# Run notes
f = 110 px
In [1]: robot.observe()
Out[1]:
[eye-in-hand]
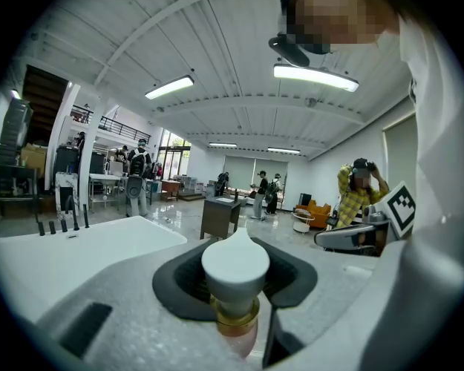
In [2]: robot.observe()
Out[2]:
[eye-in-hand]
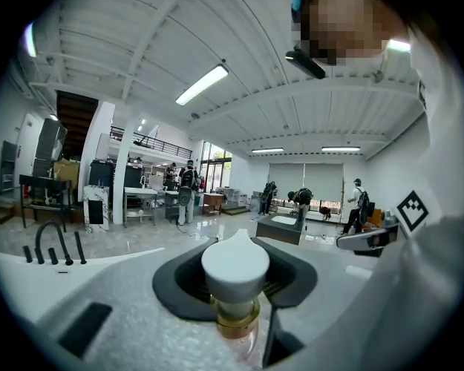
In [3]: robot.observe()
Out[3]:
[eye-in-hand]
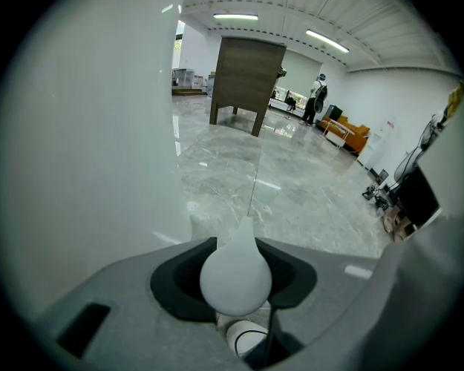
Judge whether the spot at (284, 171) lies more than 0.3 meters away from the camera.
yes

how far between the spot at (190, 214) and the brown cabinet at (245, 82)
1.0 meters

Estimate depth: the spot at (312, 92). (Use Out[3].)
3.0 meters

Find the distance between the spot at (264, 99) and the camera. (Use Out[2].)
1.6 meters

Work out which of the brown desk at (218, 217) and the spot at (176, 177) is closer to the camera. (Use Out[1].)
the brown desk at (218, 217)

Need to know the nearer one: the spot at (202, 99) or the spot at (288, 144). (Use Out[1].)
the spot at (202, 99)

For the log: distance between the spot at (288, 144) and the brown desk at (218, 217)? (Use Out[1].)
3.6 meters

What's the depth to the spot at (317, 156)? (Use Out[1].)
4.3 meters

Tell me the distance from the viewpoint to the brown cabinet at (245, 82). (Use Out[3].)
0.7 meters

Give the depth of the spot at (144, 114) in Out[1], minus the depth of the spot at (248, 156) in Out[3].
1.8 meters

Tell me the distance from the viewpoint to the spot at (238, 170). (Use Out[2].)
6.1 meters

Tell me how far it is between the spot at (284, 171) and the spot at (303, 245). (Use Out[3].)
0.4 meters

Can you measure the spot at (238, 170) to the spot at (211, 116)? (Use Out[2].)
3.9 meters

